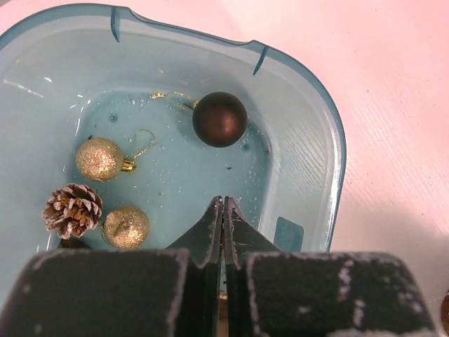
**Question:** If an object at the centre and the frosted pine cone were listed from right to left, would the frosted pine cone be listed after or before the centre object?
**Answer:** after

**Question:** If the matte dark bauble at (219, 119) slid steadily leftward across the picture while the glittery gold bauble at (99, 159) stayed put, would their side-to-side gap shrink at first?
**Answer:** yes

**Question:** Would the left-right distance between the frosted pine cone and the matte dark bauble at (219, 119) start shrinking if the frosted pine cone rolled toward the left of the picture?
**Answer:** no

